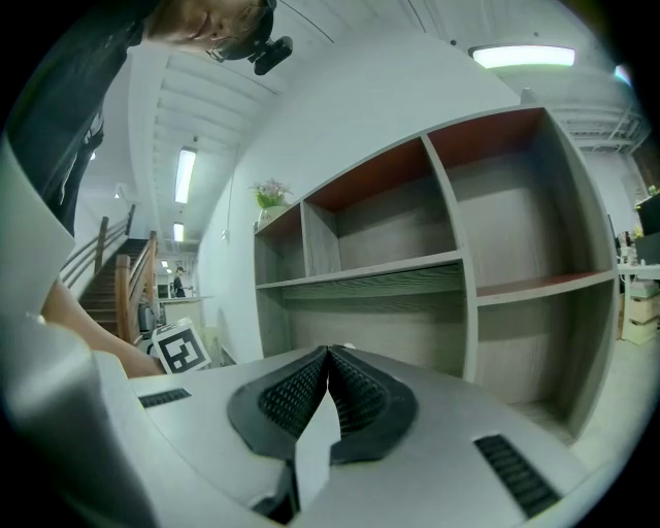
[INFO] direct distance the point at (265,147)–the point at (207,171) (metres): 1.75
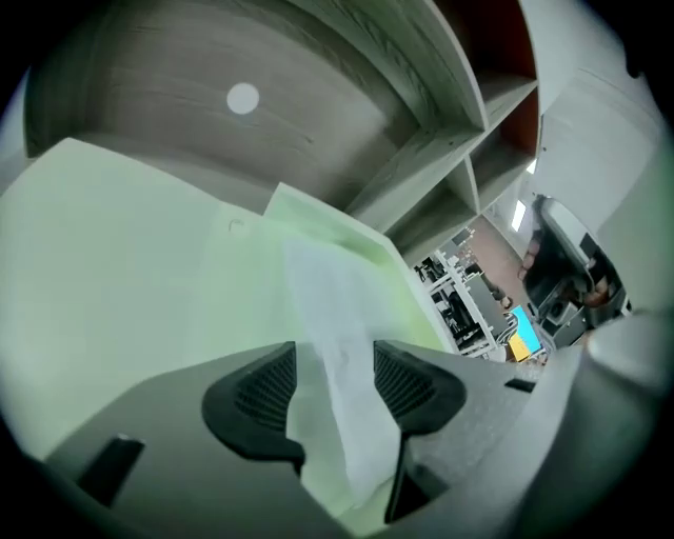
[INFO] direct distance the point at (453,271)–the point at (245,163) (metres): 2.25
